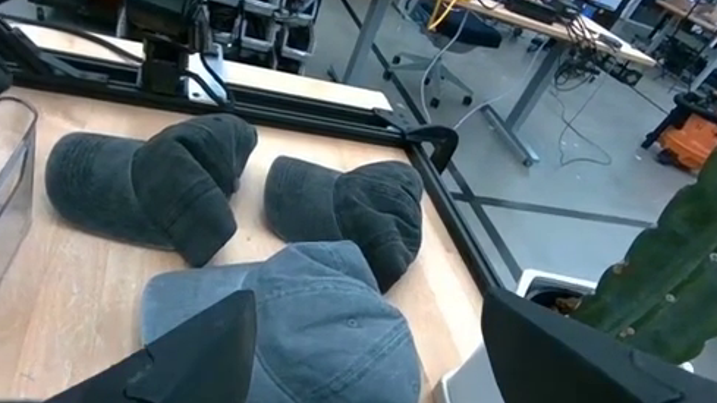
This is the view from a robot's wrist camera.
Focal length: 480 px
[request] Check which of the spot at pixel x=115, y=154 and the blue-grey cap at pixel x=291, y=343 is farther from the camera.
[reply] the spot at pixel x=115, y=154
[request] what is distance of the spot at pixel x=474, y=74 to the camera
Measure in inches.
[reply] ~150.2 inches
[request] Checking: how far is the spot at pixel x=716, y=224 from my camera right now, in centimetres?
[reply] ~25.8 centimetres
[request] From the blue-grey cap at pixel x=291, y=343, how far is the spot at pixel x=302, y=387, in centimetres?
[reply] ~3.3 centimetres
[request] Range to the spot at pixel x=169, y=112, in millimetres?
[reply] ~607 millimetres
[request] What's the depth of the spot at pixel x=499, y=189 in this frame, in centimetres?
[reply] ~266.1 centimetres
